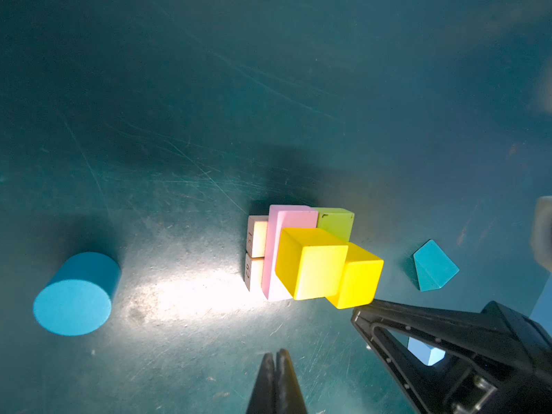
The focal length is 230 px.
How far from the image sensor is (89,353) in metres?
0.142

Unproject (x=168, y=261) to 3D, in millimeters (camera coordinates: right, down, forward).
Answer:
(-70, 34, 149)

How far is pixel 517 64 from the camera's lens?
0.237 meters

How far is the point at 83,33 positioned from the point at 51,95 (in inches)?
1.18

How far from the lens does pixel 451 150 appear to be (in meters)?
0.232

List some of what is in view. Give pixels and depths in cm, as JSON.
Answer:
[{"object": "teal cylinder", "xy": [73, 293], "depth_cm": 10.7}, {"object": "teal house-shape", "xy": [434, 265], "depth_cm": 24.7}, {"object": "pink slab", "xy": [289, 222], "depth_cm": 14.4}, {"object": "lime slab", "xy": [337, 222], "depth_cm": 15.9}]

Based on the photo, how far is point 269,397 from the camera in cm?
6.5

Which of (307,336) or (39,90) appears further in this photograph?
(307,336)

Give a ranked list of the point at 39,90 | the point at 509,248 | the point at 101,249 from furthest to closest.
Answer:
the point at 509,248 > the point at 101,249 > the point at 39,90

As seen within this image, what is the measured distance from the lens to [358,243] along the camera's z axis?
8.40 inches

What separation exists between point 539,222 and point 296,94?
144mm

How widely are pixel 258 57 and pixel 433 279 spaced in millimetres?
255

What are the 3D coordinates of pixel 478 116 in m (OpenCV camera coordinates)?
(0.196, -0.080, 0.235)

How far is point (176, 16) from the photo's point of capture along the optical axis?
12.5cm

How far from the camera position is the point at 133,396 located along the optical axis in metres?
0.160

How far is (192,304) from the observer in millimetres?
162

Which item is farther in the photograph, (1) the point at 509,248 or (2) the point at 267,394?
(1) the point at 509,248

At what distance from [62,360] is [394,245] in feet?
0.912
